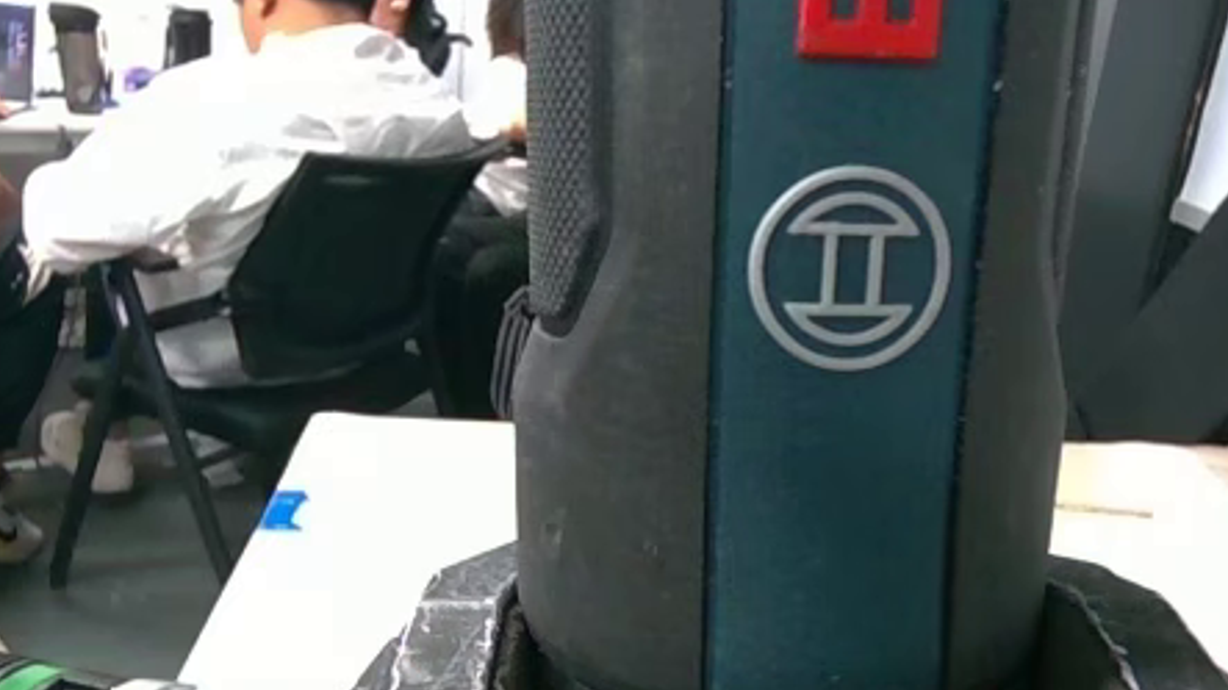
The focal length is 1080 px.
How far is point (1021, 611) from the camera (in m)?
0.073
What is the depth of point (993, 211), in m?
0.062
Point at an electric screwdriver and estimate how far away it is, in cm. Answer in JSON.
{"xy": [788, 389], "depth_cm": 6.3}
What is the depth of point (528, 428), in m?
0.071
